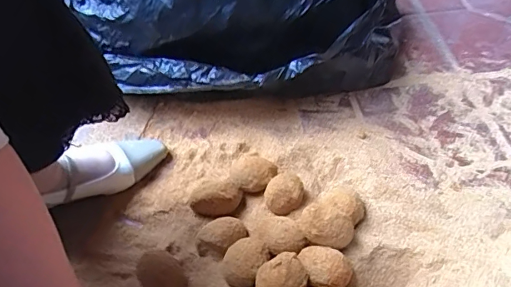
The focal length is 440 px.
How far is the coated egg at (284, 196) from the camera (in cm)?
56.3
